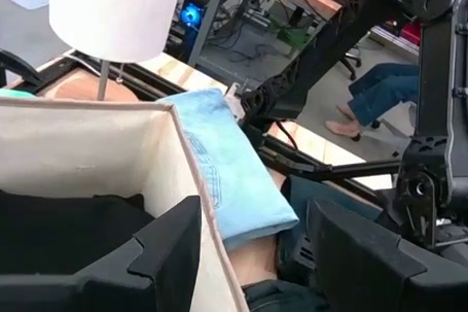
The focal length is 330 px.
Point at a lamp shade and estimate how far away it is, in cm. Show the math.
Location: (111, 1)
Opposite edges: (49, 14), (173, 14)
Span in the image = 173 - 49 = 124 px
Actual span ≈ 15.5 cm
Depth = focal length * actual span / span in the image = 330 * 15.5 / 124 = 41.2 cm
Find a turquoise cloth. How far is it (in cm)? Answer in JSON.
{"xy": [255, 213], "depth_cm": 49.3}
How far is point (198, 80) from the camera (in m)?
0.77
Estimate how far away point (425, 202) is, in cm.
33.0
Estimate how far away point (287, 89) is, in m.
0.55
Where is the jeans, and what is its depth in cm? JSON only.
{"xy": [385, 88], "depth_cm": 226.7}
